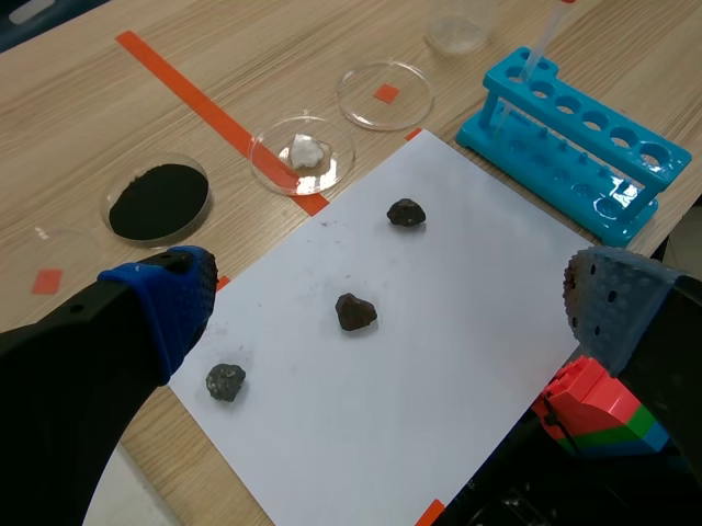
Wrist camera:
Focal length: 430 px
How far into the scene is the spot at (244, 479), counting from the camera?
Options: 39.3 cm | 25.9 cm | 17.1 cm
25.9 cm
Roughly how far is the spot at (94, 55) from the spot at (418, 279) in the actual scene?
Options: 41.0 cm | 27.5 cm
41.0 cm
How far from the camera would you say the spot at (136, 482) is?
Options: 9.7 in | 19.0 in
9.7 in
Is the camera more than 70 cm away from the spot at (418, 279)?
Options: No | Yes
No
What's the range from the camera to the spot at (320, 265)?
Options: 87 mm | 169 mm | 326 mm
326 mm
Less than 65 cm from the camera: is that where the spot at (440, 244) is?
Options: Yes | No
Yes
